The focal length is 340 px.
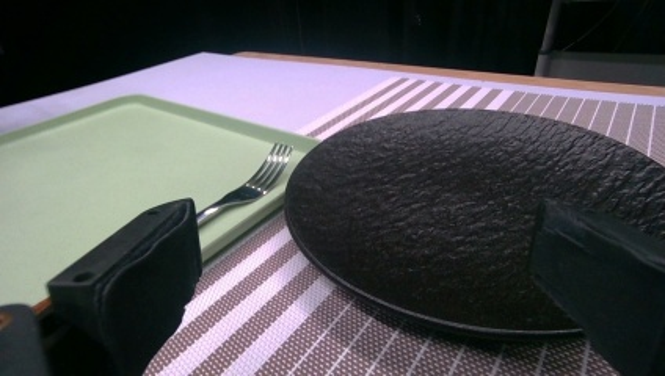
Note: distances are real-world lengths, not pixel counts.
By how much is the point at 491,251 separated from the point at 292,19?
145.8cm

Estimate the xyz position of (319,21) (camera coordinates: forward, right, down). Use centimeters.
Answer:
(142.9, -5.4, -70.1)

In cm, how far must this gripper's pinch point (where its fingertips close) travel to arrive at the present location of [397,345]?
6.9

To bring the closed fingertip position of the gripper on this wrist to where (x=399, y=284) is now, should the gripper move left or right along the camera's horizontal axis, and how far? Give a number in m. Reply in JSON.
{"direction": "right", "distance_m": 0.020}

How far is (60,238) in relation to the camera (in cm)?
22.7

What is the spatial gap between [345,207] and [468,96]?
0.783 ft

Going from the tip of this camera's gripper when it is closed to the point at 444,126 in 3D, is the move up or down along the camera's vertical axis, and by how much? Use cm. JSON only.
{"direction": "up", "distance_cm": 5.5}

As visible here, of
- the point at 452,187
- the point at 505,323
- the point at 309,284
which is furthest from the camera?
the point at 452,187

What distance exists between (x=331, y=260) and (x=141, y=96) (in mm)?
424

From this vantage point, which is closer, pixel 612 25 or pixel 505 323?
pixel 505 323

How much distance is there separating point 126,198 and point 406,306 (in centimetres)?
23.2

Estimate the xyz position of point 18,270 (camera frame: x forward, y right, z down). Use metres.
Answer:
(0.205, -0.190, 0.050)

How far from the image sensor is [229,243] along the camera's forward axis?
0.21m

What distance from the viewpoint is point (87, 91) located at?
56.5cm

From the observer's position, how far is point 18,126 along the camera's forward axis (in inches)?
17.59

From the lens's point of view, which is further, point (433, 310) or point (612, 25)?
point (612, 25)

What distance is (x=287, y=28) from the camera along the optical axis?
1393 mm

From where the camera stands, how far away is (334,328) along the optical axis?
152mm

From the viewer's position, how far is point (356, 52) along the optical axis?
4.919 feet

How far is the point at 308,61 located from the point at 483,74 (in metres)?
0.29

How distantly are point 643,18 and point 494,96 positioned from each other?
4.849 ft

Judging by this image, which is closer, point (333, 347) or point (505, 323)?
point (505, 323)

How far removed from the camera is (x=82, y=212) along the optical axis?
0.25m

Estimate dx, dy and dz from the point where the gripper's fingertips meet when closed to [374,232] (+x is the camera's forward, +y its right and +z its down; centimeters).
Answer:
(7.3, 1.4, 1.8)

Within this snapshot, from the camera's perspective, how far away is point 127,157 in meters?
0.32

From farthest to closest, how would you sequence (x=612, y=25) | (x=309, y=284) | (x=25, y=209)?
(x=612, y=25)
(x=25, y=209)
(x=309, y=284)

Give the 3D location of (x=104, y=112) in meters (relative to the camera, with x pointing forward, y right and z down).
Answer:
(0.452, -0.304, -0.101)
